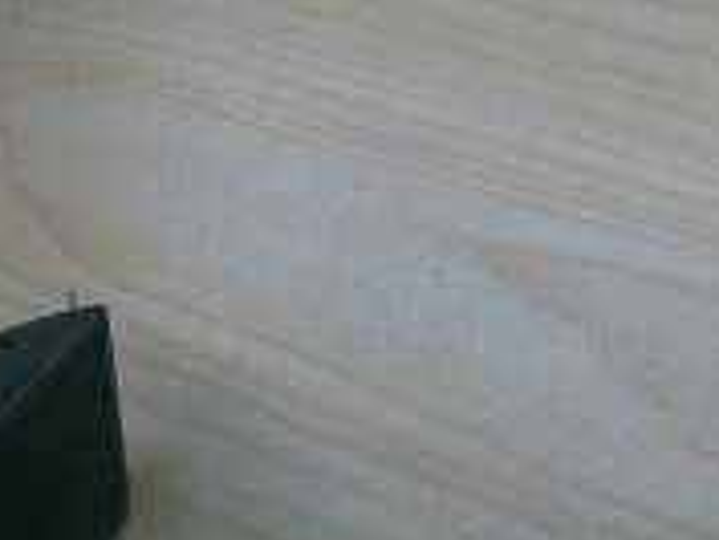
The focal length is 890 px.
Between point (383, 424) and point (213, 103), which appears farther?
point (213, 103)

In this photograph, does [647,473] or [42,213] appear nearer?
[647,473]

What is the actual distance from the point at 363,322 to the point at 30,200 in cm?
5.0

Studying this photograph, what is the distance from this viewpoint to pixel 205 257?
0.118 metres

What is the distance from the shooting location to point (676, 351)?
0.106 metres

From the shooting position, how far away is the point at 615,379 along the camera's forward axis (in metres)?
0.105

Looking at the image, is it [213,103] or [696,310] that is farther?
[213,103]

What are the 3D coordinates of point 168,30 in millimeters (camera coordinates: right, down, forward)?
(-29, -36, 138)

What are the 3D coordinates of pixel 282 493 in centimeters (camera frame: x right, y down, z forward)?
(-0.9, 2.6, 10.2)

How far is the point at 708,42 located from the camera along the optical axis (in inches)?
5.08

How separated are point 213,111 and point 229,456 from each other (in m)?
0.051

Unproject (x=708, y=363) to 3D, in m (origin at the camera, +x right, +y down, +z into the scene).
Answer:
(0.043, 0.011, 0.105)

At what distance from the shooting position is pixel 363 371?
4.26 inches

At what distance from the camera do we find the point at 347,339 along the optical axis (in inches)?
4.36

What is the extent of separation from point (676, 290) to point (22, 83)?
98 mm

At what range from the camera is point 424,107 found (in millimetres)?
127

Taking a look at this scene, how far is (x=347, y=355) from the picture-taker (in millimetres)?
110

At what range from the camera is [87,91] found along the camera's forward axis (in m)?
0.133

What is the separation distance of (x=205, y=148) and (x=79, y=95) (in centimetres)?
2.2
